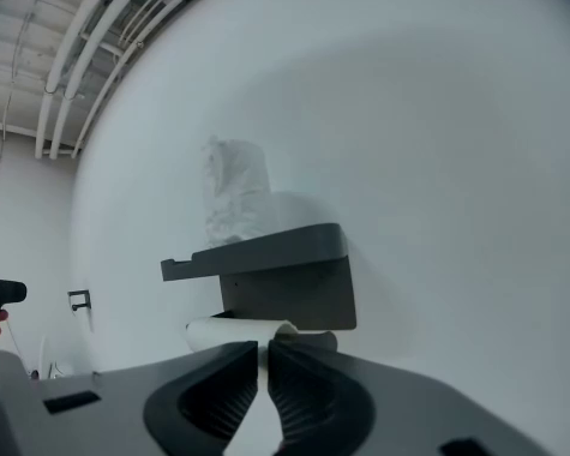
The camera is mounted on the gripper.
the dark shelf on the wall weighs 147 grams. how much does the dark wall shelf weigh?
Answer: 147 grams
I want to know how far pixel x=156, y=337 is from the camera. Give it in cm.
Answer: 28.3
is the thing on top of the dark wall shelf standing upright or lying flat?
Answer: it's standing upright.
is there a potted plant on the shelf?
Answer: no, there isn't
From the camera, how far is the spot at x=238, y=192 (cm)?
Answer: 13.8
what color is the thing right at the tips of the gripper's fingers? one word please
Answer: white
